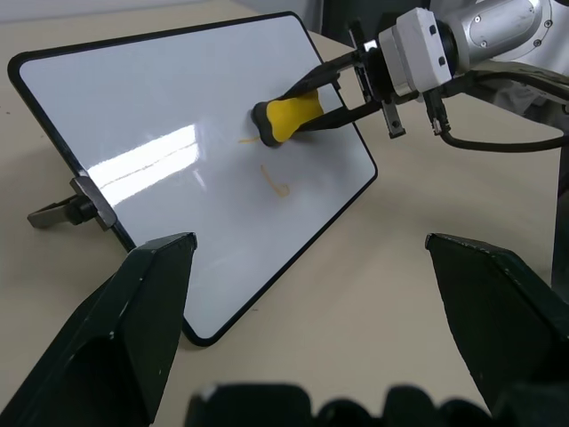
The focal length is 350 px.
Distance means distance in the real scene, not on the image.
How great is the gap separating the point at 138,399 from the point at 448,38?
0.30 m

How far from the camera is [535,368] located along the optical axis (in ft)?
0.21

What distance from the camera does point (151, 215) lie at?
216 mm

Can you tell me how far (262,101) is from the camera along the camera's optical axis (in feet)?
0.96

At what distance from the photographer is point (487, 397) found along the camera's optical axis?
0.07 metres

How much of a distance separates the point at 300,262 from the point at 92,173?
162 millimetres

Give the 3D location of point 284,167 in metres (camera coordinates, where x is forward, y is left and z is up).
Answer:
(0.298, 0.000, 0.039)

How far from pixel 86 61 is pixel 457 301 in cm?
23.4

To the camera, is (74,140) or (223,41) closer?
(74,140)

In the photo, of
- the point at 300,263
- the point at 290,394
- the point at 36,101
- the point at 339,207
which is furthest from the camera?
the point at 339,207

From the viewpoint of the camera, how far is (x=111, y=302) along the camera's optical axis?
0.06 m

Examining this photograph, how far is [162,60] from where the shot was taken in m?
0.24

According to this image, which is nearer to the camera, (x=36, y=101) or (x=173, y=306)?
(x=173, y=306)

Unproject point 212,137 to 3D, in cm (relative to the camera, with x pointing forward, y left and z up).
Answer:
(25.8, 5.3, 5.7)

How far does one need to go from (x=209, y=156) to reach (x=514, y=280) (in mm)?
217

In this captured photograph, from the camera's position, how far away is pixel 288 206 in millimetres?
292

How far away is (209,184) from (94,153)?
7.5 cm

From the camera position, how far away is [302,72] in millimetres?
338

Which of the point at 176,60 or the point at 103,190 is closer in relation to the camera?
the point at 103,190

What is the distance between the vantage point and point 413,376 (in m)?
0.23

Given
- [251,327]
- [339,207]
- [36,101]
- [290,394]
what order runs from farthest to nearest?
[339,207], [251,327], [36,101], [290,394]

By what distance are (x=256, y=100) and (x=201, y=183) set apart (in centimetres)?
9.5

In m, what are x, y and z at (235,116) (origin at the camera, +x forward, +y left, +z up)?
(0.275, 0.039, 0.077)
